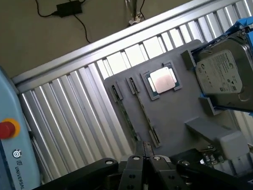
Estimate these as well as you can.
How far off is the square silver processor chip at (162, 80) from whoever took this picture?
31.1 centimetres.
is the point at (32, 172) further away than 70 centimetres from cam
Nope.
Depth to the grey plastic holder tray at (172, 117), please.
32.6 centimetres.
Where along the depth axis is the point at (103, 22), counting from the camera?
116.1 centimetres.
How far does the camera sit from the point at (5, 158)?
30.6 centimetres.
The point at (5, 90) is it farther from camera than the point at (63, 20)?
Nope.
